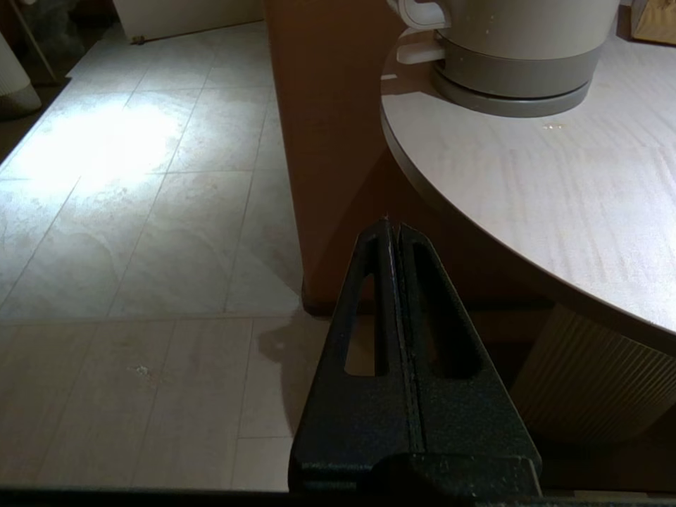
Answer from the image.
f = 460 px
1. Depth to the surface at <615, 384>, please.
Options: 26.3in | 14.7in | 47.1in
26.3in
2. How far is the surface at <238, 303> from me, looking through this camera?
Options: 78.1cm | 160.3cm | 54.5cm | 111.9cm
111.9cm
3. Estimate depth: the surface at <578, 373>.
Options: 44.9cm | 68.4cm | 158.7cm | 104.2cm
68.4cm
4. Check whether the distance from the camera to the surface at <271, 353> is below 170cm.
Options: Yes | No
Yes
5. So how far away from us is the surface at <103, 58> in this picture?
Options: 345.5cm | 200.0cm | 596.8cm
200.0cm
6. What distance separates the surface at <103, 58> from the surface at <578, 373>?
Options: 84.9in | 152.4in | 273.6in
84.9in
